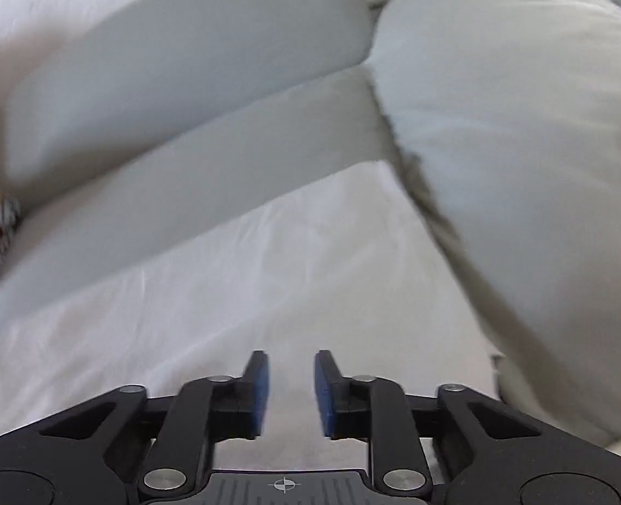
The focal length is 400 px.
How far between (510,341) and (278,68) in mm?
504

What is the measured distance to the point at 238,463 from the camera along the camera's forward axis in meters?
0.182

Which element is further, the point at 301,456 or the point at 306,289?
the point at 306,289

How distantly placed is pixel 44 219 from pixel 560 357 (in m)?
0.756

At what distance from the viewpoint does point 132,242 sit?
41.7 cm

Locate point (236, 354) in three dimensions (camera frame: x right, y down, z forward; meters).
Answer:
(-0.045, 0.062, 0.239)

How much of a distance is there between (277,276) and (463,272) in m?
0.125

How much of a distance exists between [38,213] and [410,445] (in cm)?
81.4

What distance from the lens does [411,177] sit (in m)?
0.347

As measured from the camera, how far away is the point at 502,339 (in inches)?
8.11

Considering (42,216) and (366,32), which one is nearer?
(366,32)

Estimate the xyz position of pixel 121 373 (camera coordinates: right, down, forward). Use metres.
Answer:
(-0.139, 0.089, 0.266)

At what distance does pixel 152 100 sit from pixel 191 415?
638 millimetres

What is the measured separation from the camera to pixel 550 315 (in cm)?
18.7

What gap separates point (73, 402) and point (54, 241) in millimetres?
354

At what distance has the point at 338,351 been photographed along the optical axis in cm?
21.7

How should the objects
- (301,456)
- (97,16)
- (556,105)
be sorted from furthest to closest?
(97,16), (556,105), (301,456)

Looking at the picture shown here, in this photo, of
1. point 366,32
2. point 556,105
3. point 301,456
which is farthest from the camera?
point 366,32

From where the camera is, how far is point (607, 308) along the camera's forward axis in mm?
162

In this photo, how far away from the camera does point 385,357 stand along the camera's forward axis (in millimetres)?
206

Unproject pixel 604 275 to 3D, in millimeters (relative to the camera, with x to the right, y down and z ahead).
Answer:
(153, 10, 169)

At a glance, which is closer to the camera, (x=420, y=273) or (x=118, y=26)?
(x=420, y=273)

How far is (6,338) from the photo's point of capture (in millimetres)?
367
